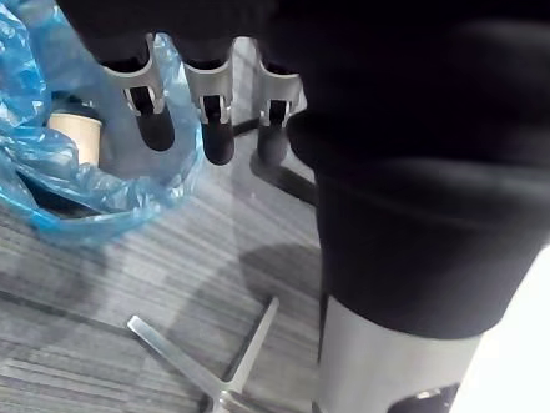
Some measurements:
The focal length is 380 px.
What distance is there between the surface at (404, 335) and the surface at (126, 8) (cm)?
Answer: 8.8 cm
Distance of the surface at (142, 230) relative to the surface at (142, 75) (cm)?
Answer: 52.7 cm
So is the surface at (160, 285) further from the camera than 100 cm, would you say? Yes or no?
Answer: No
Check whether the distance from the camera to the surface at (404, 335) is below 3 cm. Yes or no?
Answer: No
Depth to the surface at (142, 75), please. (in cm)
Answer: 12.9 cm
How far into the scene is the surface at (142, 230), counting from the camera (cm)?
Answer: 62.0 cm
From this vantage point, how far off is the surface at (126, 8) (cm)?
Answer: 8.3 cm
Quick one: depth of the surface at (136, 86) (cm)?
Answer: 13.5 cm
